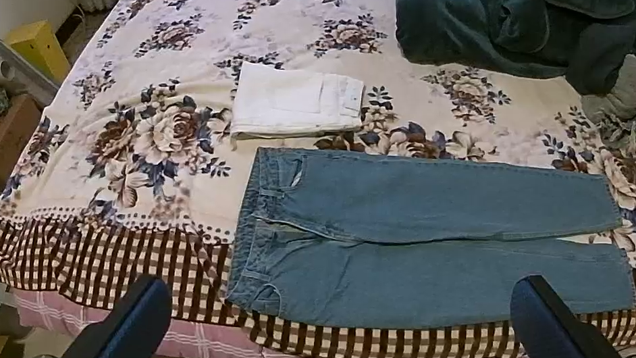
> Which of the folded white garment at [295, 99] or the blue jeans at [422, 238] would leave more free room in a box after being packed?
the folded white garment
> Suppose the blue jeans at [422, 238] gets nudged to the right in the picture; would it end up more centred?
no
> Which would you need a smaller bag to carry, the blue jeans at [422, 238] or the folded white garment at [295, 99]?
the folded white garment
